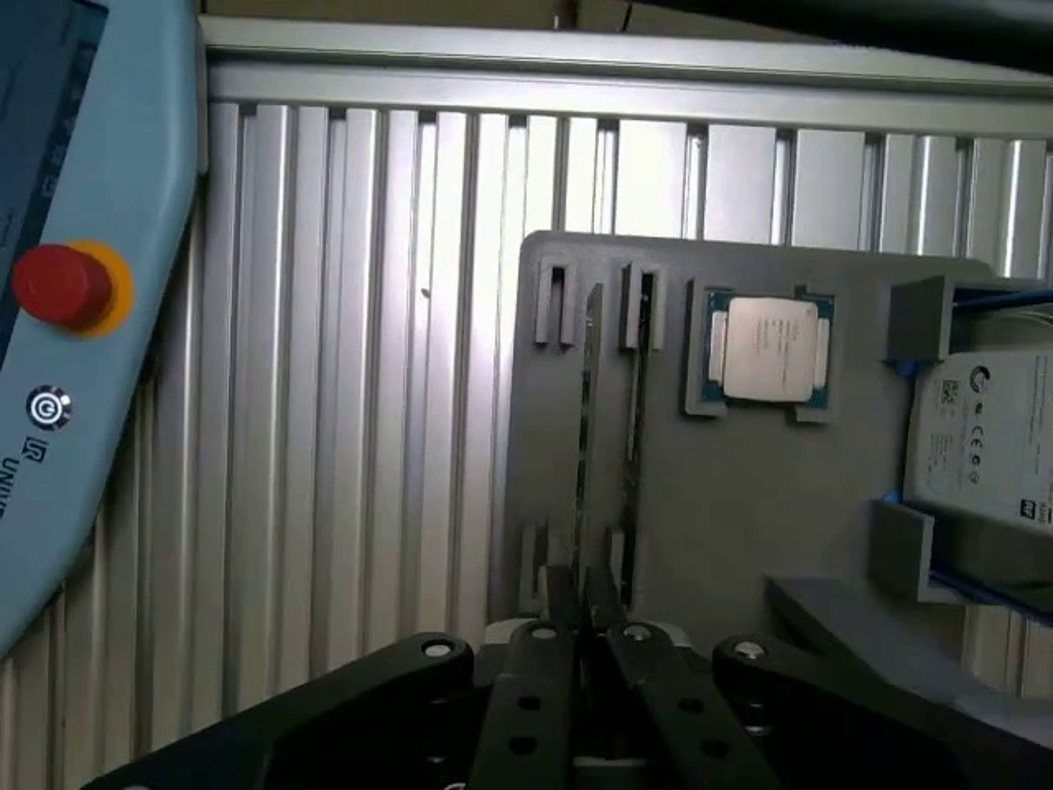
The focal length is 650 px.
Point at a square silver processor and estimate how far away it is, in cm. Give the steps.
Location: (765, 354)
Edges: (713, 346), (826, 353)
Apparent span = √((826 − 713)² + (353 − 346)²) = 113 px
Actual span ≈ 4.8 cm
Distance = focal length × actual span ÷ apparent span = 650 × 4.8 ÷ 113 = 27.6 cm
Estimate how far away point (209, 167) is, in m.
0.287
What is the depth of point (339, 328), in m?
0.290
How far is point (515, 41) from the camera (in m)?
0.283
